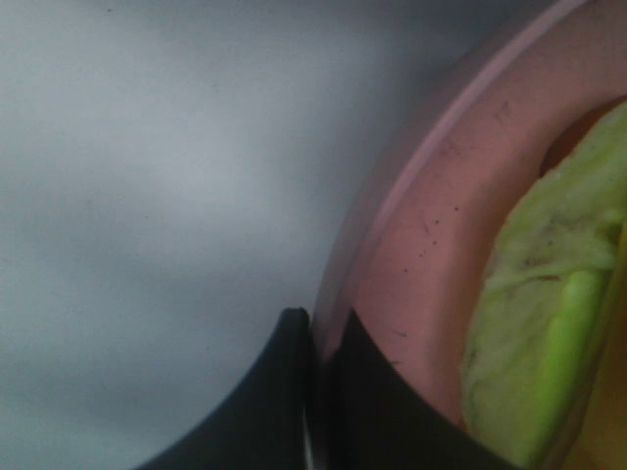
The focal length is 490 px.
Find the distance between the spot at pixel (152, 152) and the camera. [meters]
0.195
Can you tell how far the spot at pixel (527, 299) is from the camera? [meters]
0.119
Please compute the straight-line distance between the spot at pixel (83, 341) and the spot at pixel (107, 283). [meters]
0.027
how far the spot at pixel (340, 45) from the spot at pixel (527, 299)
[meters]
0.137
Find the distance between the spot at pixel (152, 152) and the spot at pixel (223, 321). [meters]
0.083
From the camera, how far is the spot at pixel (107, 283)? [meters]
0.202
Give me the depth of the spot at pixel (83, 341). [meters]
0.204
